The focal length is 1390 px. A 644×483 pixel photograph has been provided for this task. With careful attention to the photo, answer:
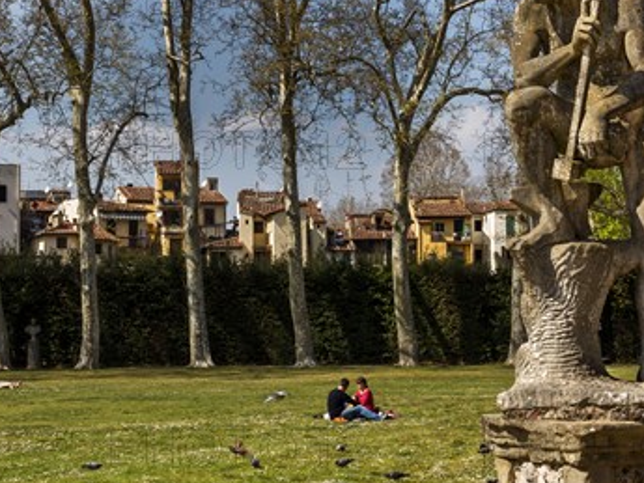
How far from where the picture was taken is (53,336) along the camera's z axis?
4328cm

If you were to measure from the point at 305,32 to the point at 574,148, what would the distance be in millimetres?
32892

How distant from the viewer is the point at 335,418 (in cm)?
2072

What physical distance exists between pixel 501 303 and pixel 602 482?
39.2m

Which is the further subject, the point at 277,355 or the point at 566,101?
the point at 277,355

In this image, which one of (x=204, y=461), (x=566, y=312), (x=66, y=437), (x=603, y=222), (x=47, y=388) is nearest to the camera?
(x=566, y=312)

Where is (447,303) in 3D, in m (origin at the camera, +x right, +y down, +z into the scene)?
(4.11, 2.02, 45.95)

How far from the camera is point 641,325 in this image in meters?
7.75

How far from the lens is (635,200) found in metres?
7.58

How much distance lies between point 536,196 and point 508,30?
34.3 metres

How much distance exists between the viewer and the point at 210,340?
44.9 meters

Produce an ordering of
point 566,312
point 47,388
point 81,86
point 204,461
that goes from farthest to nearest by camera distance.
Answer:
point 81,86 → point 47,388 → point 204,461 → point 566,312

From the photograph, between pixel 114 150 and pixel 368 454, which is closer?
pixel 368 454

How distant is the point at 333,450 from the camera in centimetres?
1696

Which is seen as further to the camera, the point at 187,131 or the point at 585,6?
the point at 187,131

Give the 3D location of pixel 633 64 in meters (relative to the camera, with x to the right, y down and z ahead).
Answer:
(1.68, -0.96, 7.53)

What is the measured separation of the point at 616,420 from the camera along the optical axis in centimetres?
688

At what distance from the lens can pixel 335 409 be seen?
20745 millimetres

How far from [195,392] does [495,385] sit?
6.23 metres

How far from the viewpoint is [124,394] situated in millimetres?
28024

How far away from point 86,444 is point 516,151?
37.9 ft

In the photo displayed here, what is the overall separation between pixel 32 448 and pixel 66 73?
24.2 meters

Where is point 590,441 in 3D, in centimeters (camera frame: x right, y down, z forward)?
(130, 97, 680)
